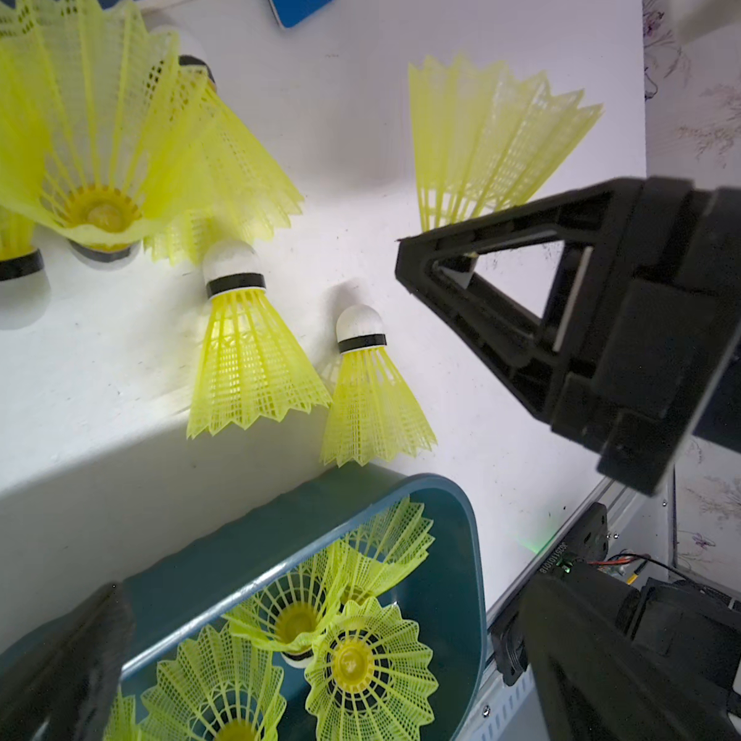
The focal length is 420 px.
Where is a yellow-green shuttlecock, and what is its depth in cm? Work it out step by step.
Location: (213, 698)
Opposite edges: (157, 683), (281, 683)
Apparent size = 281 - 157 = 124 px
True size: about 5.8 cm
Distance = focal length * true size / apparent size = 420 * 5.8 / 124 = 19.6 cm
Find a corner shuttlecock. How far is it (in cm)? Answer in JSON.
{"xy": [378, 425], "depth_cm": 20.5}
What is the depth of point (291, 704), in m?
0.25
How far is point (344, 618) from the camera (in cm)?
21.8
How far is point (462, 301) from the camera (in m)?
0.15
